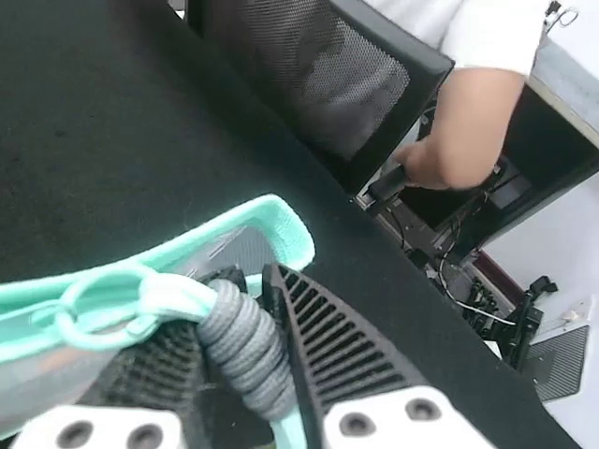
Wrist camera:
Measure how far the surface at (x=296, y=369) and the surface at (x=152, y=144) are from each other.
36.5 cm.
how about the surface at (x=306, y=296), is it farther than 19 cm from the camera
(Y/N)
N.
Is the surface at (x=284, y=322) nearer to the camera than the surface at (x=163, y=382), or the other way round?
The surface at (x=163, y=382).
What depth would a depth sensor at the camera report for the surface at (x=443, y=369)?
40.6 cm.
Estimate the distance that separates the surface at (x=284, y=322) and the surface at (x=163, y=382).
3.5 cm.
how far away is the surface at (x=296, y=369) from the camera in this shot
9.7 cm.
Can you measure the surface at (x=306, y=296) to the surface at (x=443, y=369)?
34.6 cm.
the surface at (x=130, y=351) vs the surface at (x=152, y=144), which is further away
The surface at (x=152, y=144).
